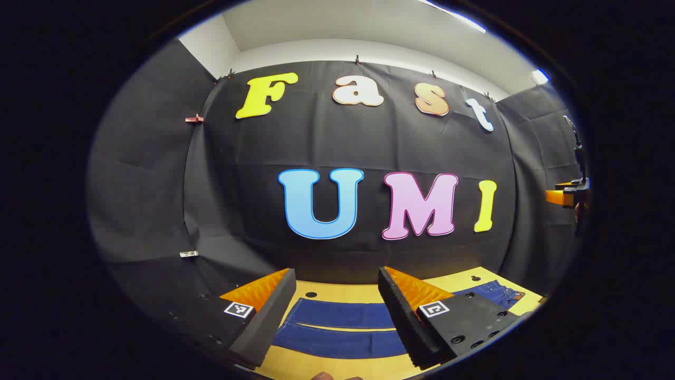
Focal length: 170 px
Tell me how far it is between pixel (x=456, y=235) and pixel (x=394, y=151).
(1) 1109 millimeters
(2) 263 millimeters
(3) 541 millimeters
(4) 2276 millimeters
(3)
Not the pixel distance, the real one: how far is pixel (x=230, y=159) from pixel (x=243, y=255)?
(1) 112 millimeters
(2) 1092 millimeters
(3) 240 millimeters
(4) 512 millimeters
(4)
please estimate depth for pixel (x=456, y=235)
(1) 223 millimeters
(2) 451 millimeters
(3) 317 millimeters
(4) 642 millimeters
(4)
Tell me how far into the scene pixel (x=294, y=91) sits, measured from the camera.
(1) 330 millimeters
(2) 614 millimeters
(2)
Let me know whether pixel (x=394, y=151) is farther from the camera than 800 millimeters.
(1) No
(2) Yes
(1)
Quick one: depth of pixel (x=230, y=159)?
(1) 1166 millimeters
(2) 626 millimeters
(2)
Please report the distance between the lens and pixel (x=368, y=136).
(1) 298 millimeters
(2) 609 millimeters
(2)
